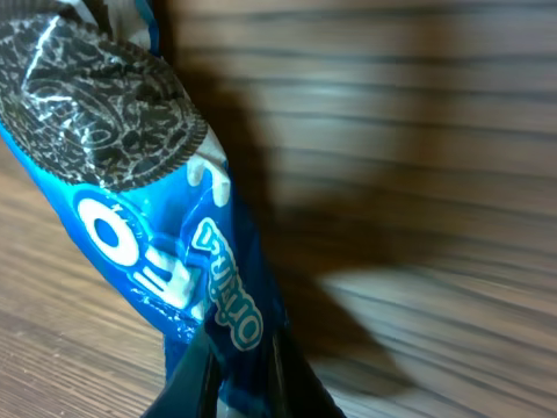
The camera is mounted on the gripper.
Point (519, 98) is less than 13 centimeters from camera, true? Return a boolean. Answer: true
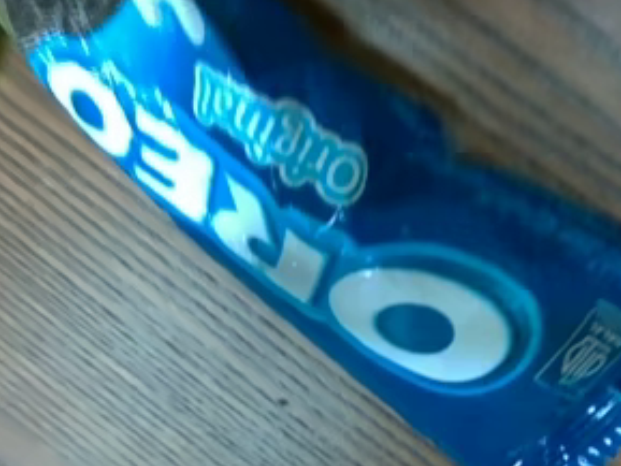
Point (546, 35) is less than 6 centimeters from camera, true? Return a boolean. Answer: false
